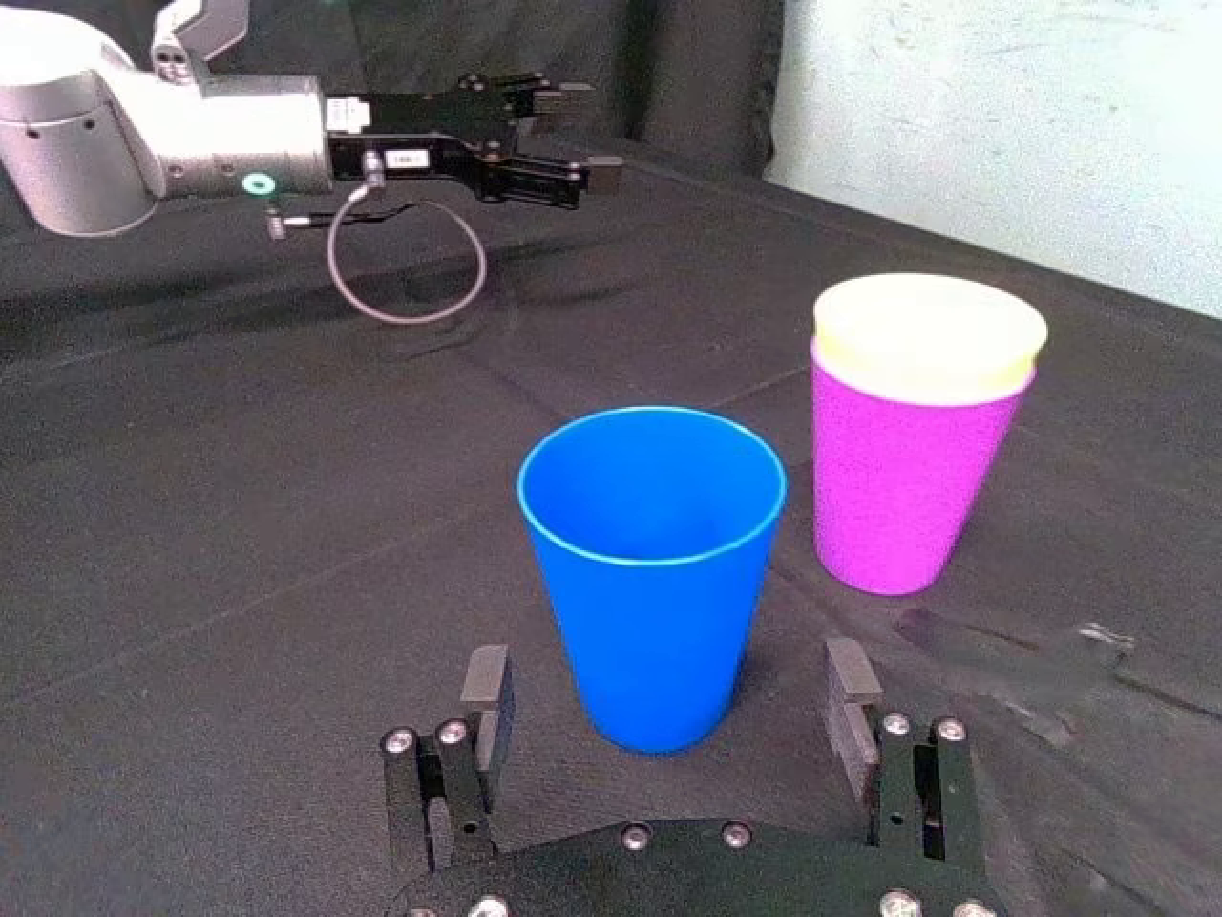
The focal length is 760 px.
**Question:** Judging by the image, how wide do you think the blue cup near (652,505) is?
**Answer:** ~5.5 centimetres

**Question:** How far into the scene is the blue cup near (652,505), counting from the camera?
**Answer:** ~22.1 centimetres

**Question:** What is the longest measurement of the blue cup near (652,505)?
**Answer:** ~8.9 centimetres

